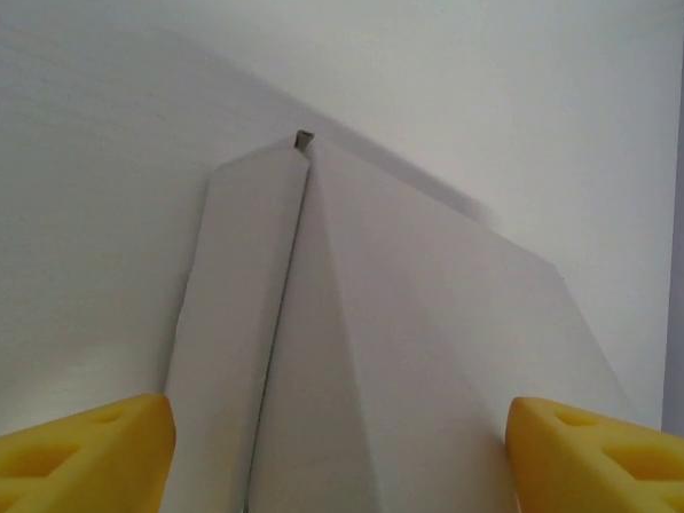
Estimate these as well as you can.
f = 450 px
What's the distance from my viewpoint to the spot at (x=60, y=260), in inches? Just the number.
4.2

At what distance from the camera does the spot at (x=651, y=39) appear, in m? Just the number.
0.440

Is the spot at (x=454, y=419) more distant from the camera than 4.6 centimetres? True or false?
True

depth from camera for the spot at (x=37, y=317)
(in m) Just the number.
0.104

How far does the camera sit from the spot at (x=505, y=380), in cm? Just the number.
11.3

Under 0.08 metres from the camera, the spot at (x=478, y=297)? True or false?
False

